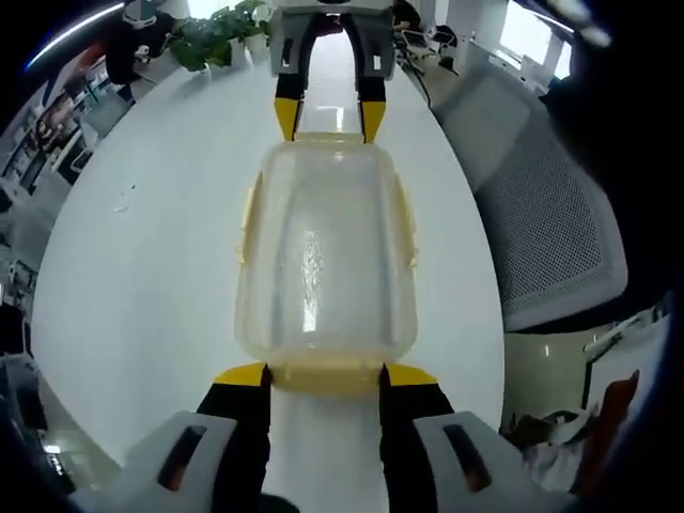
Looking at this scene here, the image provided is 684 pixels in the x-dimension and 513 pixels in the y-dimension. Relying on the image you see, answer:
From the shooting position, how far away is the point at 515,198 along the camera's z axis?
0.233 m

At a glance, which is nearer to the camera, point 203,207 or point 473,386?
point 473,386

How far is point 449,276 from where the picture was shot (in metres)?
0.220

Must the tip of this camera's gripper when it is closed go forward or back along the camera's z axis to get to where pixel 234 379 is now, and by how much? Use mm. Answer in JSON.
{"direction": "back", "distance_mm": 41}

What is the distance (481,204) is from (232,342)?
0.380 m

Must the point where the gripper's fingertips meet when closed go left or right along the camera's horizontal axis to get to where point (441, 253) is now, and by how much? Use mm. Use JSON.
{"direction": "right", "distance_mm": 120}

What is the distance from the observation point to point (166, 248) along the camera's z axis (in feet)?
0.796

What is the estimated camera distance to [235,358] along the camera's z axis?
191mm

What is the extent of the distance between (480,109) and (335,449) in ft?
1.732

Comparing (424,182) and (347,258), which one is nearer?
(347,258)

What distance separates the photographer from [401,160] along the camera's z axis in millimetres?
292

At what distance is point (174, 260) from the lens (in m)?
0.235

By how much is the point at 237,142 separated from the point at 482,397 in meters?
0.490

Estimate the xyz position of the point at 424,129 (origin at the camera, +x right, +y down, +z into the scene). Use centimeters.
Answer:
(15.8, -22.8, 33.1)

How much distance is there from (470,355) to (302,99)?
0.288 meters

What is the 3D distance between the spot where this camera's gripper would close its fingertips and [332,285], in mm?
61

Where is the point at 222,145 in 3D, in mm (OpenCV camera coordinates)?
(-194, -194, 321)

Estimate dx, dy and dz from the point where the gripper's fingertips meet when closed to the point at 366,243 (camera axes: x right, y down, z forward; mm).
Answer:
(28, -64, 65)

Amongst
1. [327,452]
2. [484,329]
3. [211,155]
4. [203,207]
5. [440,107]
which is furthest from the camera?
[440,107]

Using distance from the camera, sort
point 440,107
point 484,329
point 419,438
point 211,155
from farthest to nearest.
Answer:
point 440,107, point 211,155, point 484,329, point 419,438

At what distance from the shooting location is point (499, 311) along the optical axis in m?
0.201

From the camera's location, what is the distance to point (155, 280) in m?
0.224

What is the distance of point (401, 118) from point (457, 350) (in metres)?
0.382

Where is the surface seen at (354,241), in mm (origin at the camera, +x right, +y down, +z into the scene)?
(16, -15, 188)

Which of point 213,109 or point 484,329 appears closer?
point 484,329

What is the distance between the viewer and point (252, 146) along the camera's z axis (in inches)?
12.28
